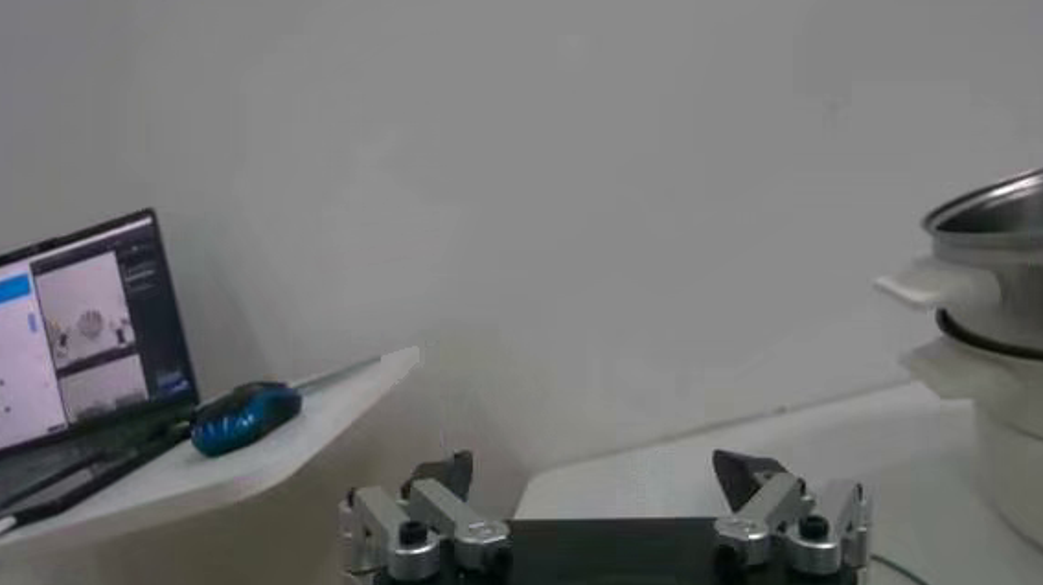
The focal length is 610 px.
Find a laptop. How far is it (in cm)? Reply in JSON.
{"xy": [81, 372], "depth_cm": 69.6}
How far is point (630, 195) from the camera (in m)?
0.692
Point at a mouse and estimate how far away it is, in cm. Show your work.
Location: (256, 407)
Edges: (194, 443), (292, 388)
Size in pixels = √((292 − 194)² + (443 − 388)²) = 112 px
Real size ≈ 8.4 cm
Depth = focal length × real size / size in pixels = 610 × 8.4 / 112 = 45.8 cm
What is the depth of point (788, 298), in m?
0.695
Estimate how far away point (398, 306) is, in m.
0.758
